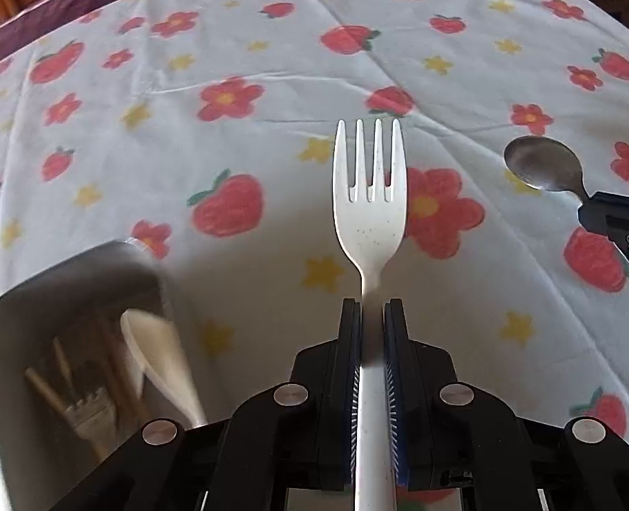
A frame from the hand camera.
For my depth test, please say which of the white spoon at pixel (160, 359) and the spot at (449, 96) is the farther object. the spot at (449, 96)
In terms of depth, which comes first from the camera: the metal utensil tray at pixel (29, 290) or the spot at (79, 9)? the metal utensil tray at pixel (29, 290)
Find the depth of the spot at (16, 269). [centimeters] 26.6 centimeters
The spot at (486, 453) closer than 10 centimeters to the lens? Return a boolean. true
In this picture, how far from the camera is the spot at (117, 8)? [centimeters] 44.8 centimeters
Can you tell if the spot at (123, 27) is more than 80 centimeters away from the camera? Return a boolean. false
